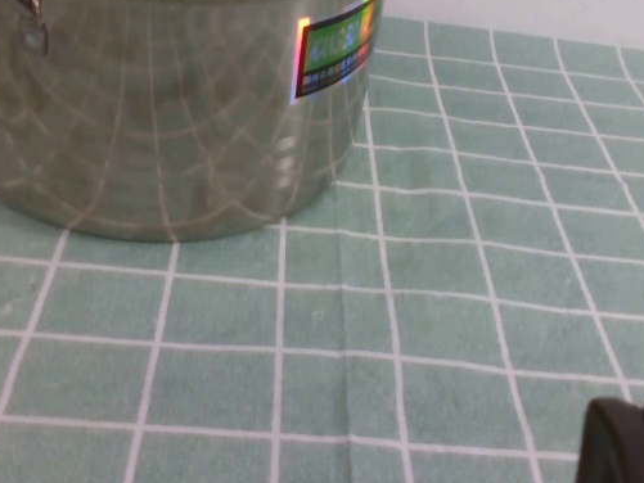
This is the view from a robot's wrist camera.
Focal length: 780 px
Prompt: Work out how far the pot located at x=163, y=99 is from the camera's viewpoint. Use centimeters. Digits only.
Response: 30.9

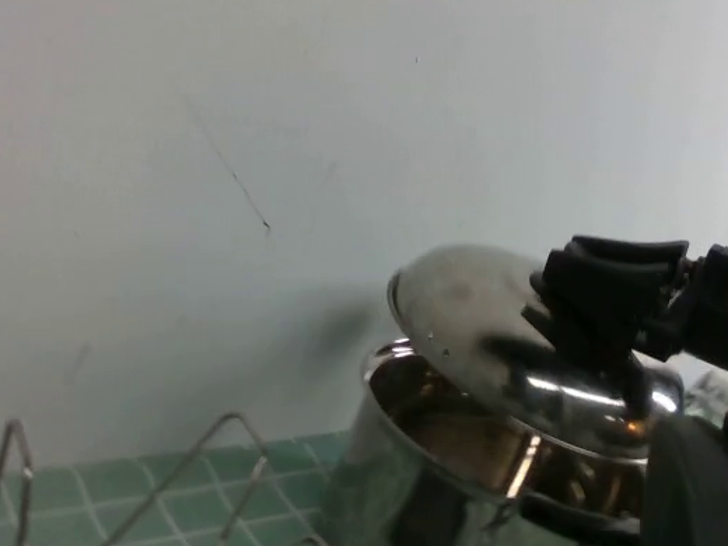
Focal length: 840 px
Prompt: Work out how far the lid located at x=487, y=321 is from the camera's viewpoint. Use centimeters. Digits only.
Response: 52.2

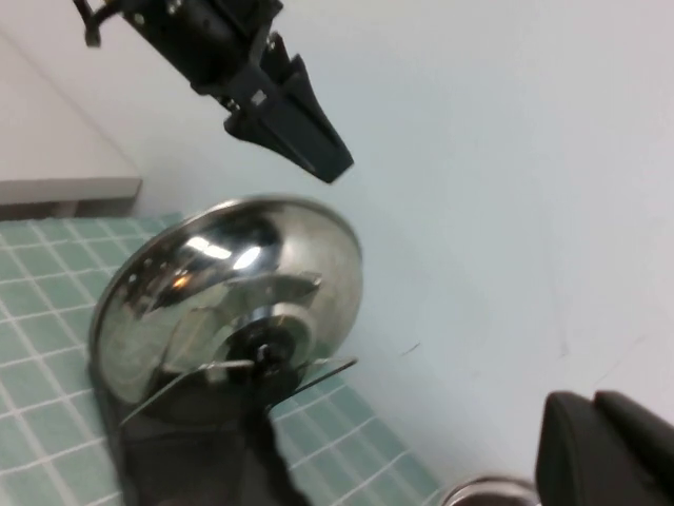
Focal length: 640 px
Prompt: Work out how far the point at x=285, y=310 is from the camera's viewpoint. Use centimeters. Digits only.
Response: 43.9

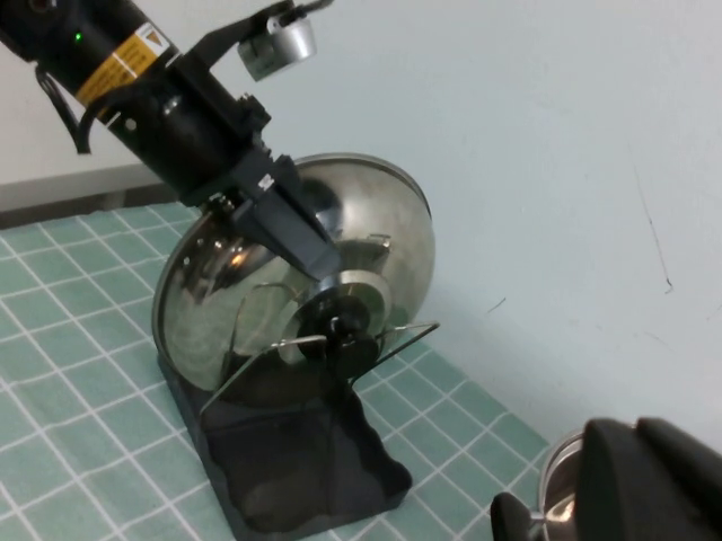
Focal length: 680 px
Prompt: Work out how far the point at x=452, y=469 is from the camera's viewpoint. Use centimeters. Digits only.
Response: 57.3

